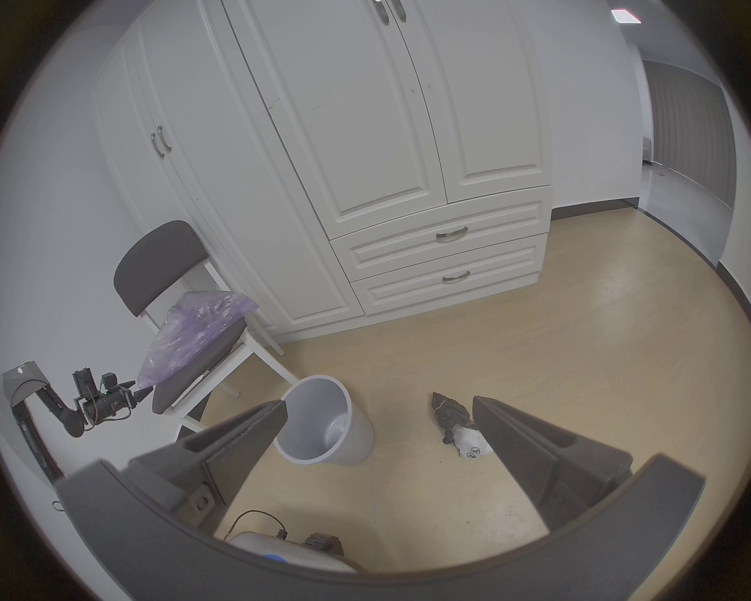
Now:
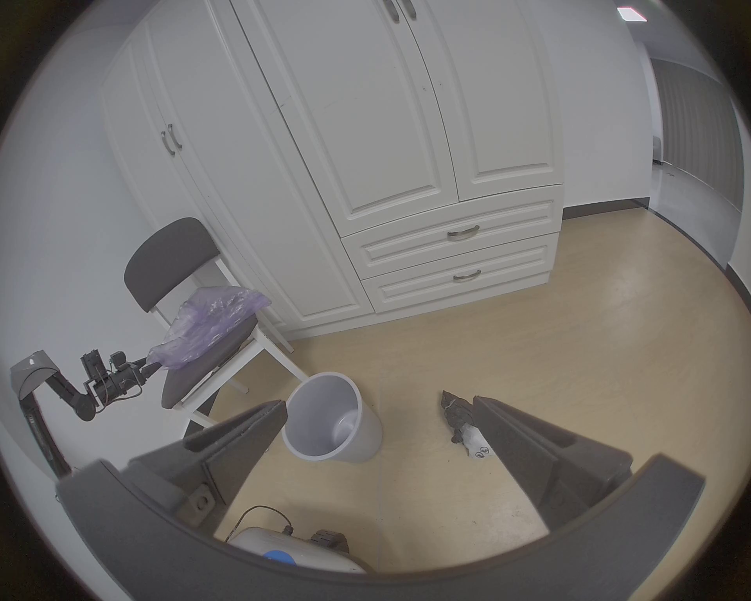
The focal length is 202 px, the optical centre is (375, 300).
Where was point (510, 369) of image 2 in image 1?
[500, 370]
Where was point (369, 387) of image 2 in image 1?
[359, 389]
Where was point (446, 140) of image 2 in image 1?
[435, 142]
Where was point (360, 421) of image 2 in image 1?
[350, 424]
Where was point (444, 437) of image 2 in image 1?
[435, 438]
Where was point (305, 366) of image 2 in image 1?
[296, 369]
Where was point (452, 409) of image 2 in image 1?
[442, 410]
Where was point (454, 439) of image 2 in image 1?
[445, 440]
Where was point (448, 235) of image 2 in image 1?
[437, 236]
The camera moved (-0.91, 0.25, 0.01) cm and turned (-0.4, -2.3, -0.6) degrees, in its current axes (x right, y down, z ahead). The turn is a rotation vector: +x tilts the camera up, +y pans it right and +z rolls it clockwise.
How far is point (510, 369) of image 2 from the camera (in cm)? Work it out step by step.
Same point in image 1: (500, 370)
Lens distortion: too large to triangulate
Estimated depth ≈ 56.9 cm
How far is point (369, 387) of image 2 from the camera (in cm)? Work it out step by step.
Same point in image 1: (359, 389)
Lens distortion: small
With the camera's turn undone = (359, 389) rotated by (0.4, 2.3, 0.6) degrees = (366, 387)
Disparity in x = 366 - 369 = -3 px, too small to triangulate
Estimated depth ≈ 71.1 cm
